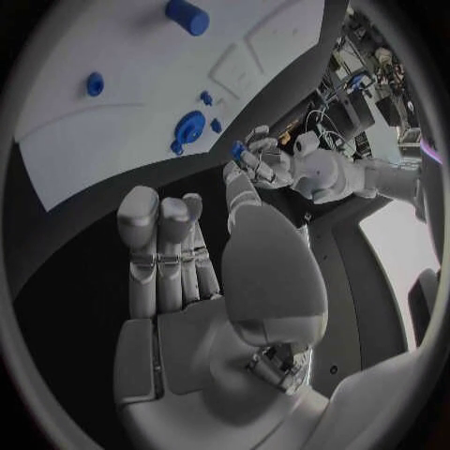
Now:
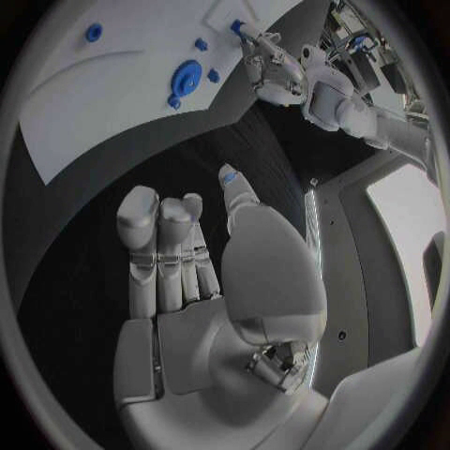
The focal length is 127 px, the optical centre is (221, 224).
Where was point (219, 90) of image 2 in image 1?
[220, 136]
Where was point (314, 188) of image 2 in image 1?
[307, 223]
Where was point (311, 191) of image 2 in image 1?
[305, 226]
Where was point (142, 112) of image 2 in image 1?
[146, 156]
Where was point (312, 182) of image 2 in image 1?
[306, 216]
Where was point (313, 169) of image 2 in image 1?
[307, 204]
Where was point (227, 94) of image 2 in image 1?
[227, 138]
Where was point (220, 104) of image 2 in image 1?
[221, 147]
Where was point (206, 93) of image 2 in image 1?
[208, 139]
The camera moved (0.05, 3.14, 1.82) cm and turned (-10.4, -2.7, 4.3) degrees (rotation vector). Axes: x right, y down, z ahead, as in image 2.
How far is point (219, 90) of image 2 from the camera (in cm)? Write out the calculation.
Match in image 1: (220, 136)
Lens distortion: too large to triangulate
Estimated depth ≈ 27.8 cm
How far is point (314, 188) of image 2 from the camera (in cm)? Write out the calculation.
Match in image 1: (307, 223)
Lens distortion: too large to triangulate
Estimated depth ≈ 238.1 cm
